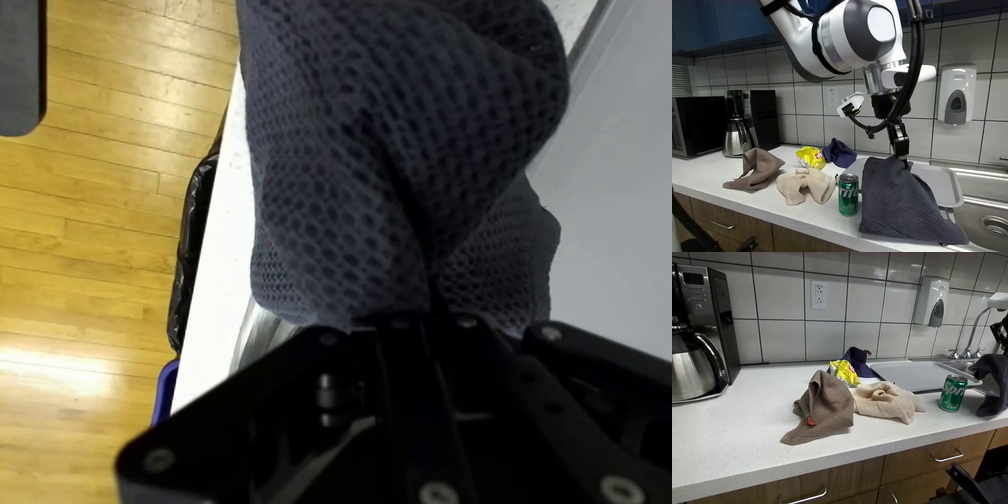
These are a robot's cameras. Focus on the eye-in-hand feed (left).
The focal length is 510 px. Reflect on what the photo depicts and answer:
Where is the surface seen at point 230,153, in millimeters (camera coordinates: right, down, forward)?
(-65, -60, 309)

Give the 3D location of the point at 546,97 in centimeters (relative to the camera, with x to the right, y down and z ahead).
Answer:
(4.9, -3.6, 12.3)

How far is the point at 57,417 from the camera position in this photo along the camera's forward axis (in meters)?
1.617

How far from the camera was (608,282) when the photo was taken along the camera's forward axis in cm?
40.0

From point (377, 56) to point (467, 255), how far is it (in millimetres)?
65

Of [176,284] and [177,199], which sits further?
[177,199]

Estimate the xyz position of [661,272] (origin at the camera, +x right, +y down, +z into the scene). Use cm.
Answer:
(24.7, 1.6, 40.1)

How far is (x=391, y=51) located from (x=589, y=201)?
0.937 feet

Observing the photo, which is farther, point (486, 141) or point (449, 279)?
point (449, 279)

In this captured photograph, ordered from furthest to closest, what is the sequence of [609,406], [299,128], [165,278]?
[165,278] → [299,128] → [609,406]

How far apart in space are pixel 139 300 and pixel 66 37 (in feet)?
2.302

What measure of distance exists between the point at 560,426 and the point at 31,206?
4.572 feet

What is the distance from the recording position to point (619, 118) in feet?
1.067

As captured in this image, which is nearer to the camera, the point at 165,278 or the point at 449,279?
the point at 449,279

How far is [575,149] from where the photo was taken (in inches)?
13.15

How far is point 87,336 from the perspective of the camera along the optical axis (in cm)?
146.1

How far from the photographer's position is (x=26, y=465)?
5.618ft

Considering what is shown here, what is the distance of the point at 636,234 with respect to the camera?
378mm

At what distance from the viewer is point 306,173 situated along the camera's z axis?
13.1 cm

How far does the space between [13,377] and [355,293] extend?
1730mm

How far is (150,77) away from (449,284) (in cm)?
112.7

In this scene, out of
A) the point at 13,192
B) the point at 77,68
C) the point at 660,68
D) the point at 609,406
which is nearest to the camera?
the point at 609,406

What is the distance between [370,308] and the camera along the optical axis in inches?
5.14
